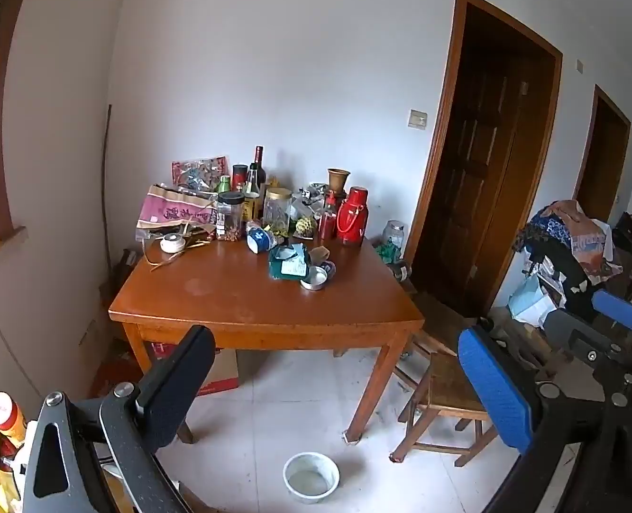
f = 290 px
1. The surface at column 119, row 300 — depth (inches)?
approximately 22.3 inches
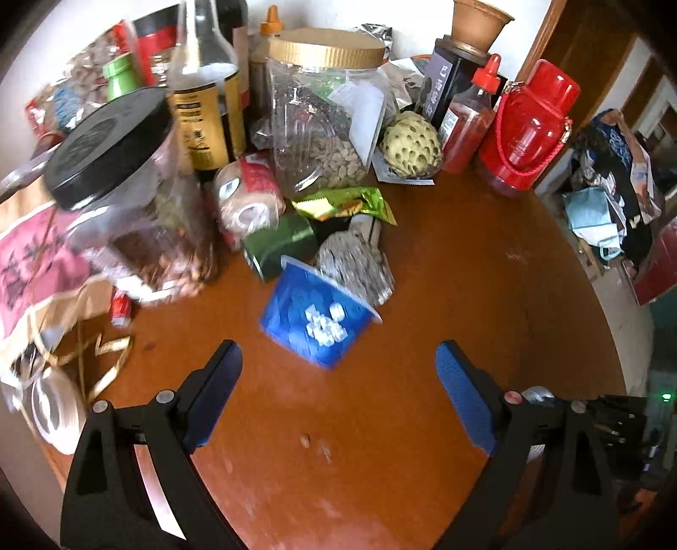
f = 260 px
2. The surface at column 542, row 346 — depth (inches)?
approximately 7.8 inches
